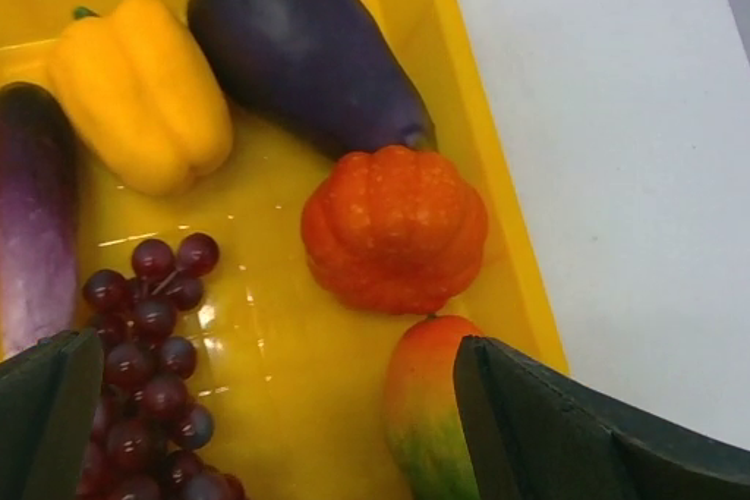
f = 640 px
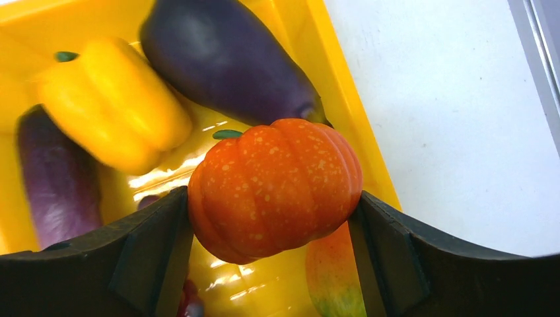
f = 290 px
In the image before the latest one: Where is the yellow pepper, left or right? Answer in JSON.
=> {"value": "left"}
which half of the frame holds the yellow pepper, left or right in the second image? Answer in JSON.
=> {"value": "left"}
